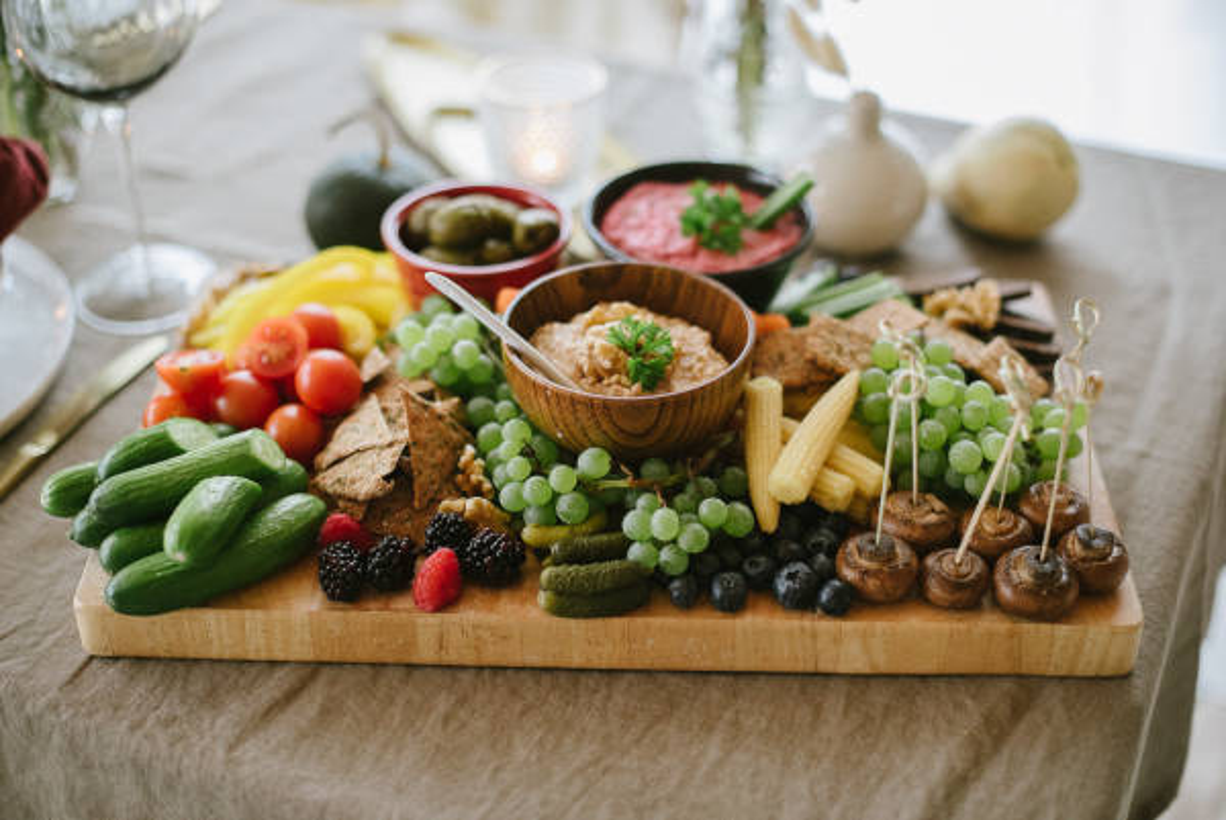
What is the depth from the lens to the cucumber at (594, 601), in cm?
68.4
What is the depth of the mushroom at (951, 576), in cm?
68.6
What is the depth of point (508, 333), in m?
0.725
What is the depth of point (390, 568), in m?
0.697
